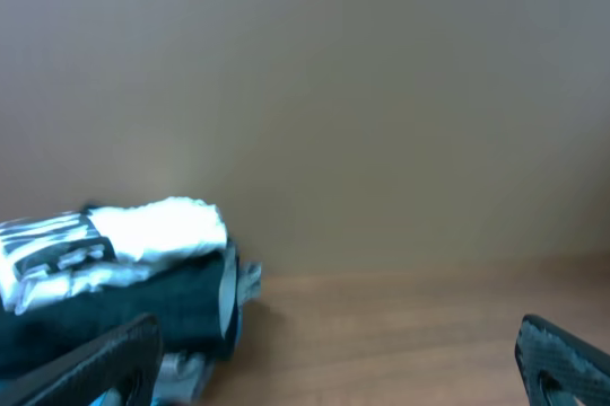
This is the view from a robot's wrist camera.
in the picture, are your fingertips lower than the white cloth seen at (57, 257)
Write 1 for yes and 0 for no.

1.

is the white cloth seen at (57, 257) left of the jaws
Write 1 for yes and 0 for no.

1

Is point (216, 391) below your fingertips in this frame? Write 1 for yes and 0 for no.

1.

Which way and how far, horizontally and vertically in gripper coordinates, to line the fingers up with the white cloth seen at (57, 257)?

Left by 27.7 cm and down by 13.0 cm.

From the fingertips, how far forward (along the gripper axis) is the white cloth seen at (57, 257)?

Approximately 22.2 cm.

